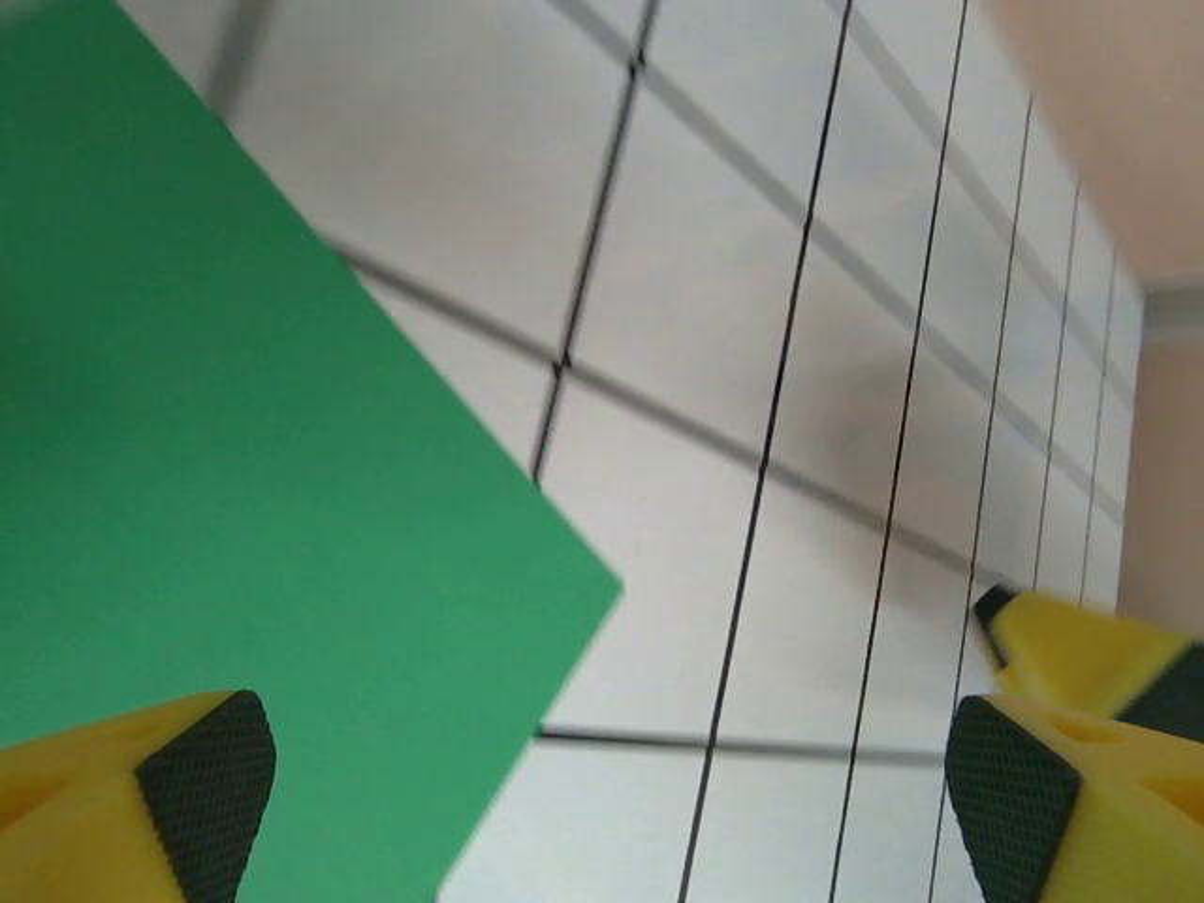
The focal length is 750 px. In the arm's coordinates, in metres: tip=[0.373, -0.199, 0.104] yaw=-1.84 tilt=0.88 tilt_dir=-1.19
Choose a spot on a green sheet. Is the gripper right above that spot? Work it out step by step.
Green sheet: pixel (253, 499)
Going straight down, the gripper lands at: (308, 618)
Offset right in the image: about -0.011 m
Offset up in the image: about 0.026 m
Image right, in the arm's axes = (cos(yaw), sin(yaw)) = (cos(-1.84), sin(-1.84)) = (-0.266, -0.964)
Image up, in the arm's axes = (-sin(yaw), cos(yaw)) = (0.964, -0.266)
Move = offset right * image right + offset up * image up = -0.011 * (-0.266, -0.964) + 0.026 * (0.964, -0.266) = (0.028, 0.004) m
Goal = tip + move = (0.373, -0.199) + (0.028, 0.004) = (0.401, -0.195) m
Length of the move = sqrt(0.028^2 + 0.004^2) = 0.028 m
Lined up (within 0.02 m)? 0.028 >= 0.02, so no
